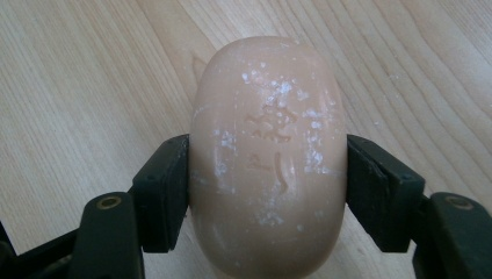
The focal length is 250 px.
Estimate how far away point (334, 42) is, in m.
0.136
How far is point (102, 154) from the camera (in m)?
0.131
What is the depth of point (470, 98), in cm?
13.0
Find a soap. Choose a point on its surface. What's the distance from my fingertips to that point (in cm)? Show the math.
Where the fingertips would meet: at (265, 154), depth ≈ 11.2 cm
Soap: at (267, 155), depth ≈ 6.8 cm
Ahead = object depth − fingertip depth = 6.8 − 11.2 = -4.4 cm
Right of the fingertips ≈ -0.3 cm
Down from the fingertips ≈ -0.2 cm
Total distance = √(ahead² + right² + down²) = √((-4.4)² + (-0.3)² + (-0.2)²) = 4.4 cm
